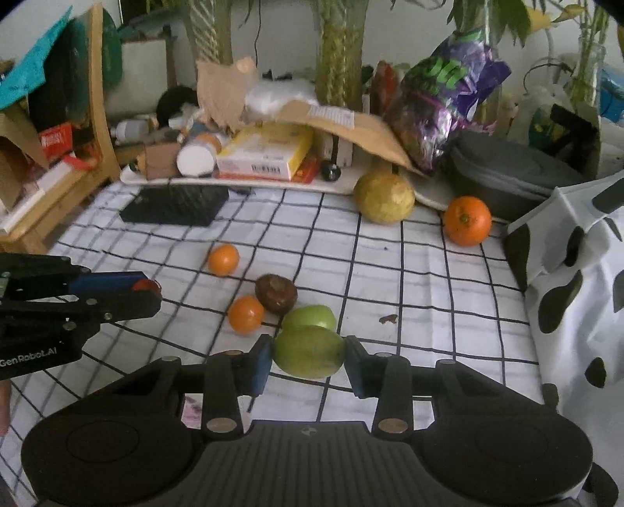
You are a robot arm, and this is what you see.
Estimate how far from the lens the spot at pixel x=216, y=105 is.
=> approx. 353 mm
Give a pixel on a green fruit, and its distance along the optical axis in millimetres. It may not be in the frame, in which case answer 'absent'.
=> x=308, y=351, 124 mm
